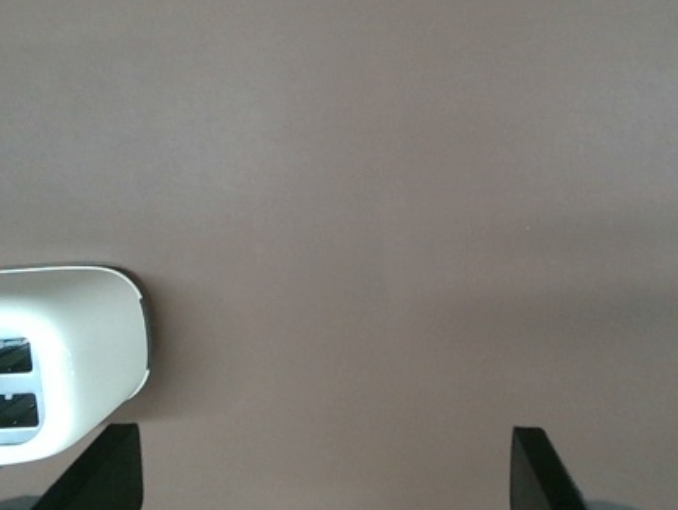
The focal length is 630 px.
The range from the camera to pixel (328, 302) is 24.3 inches.
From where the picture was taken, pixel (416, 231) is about 23.8 inches away.
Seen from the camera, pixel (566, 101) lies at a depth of 22.9 inches.
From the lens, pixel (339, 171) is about 23.6 inches away.
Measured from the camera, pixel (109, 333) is 21.2 inches away.
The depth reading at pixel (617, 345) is 24.0 inches.
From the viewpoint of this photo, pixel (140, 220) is 24.2 inches away.
